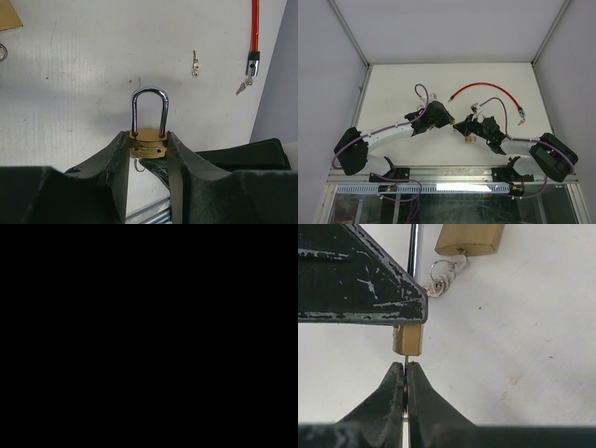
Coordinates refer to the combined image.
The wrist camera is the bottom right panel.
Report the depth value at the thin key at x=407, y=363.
Approx. 0.137 m.
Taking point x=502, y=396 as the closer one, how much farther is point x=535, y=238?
Approx. 0.036 m.
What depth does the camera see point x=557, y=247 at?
Approx. 0.251 m.
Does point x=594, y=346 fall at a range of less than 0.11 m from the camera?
No.
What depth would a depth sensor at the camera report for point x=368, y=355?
Approx. 0.303 m.
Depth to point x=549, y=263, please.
Approx. 0.249 m.
